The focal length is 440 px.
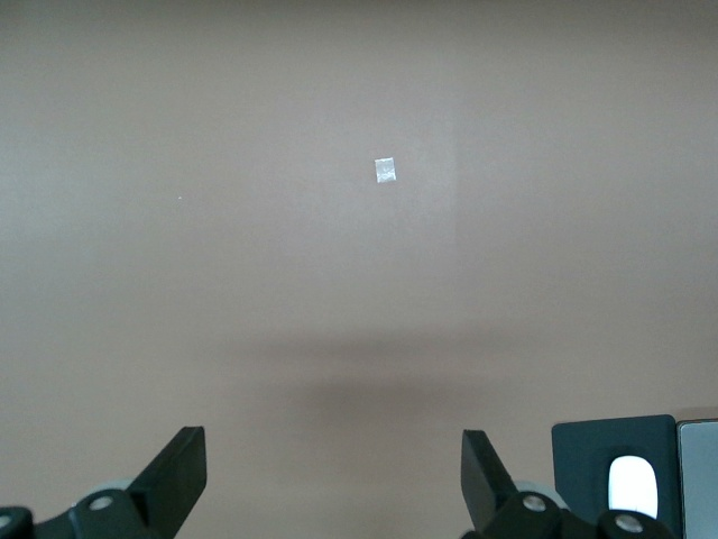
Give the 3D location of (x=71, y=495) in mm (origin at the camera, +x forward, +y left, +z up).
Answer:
(632, 427, -324)

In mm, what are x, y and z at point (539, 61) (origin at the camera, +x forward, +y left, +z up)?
(550, -225, 271)

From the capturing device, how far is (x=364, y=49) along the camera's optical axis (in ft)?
1.838

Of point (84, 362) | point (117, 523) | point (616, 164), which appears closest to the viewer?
point (117, 523)

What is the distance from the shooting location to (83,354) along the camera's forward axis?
614mm

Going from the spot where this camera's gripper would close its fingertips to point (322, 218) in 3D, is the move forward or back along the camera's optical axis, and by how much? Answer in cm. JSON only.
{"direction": "forward", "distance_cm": 41.8}

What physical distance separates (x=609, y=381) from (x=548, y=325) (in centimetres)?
11.3

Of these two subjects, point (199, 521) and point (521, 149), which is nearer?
point (521, 149)

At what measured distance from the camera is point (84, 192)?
595 mm

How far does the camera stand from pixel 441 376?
58.9 cm

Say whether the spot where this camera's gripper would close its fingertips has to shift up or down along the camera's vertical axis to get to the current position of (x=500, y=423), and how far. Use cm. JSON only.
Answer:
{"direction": "down", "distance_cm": 14.1}

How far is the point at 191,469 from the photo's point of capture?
5.46 inches

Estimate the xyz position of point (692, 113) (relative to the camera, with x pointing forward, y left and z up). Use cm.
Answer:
(54.5, -41.7, 20.3)

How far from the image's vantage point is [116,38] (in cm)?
57.6

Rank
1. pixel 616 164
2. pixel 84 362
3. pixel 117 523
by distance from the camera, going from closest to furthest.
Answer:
pixel 117 523, pixel 616 164, pixel 84 362

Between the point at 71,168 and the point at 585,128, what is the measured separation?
69.0cm

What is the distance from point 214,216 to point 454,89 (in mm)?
358

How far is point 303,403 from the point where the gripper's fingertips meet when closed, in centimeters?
45.9

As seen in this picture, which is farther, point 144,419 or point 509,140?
point 144,419

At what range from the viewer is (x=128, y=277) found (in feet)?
1.974

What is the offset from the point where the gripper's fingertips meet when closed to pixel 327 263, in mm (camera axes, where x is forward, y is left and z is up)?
(422, 37, 77)

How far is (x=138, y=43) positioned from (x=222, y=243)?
288 mm

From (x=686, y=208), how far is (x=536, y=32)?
0.972 ft

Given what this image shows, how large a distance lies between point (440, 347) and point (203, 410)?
0.343 metres

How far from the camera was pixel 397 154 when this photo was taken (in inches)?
22.43

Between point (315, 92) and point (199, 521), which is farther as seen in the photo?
point (199, 521)

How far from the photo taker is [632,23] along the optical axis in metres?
0.540
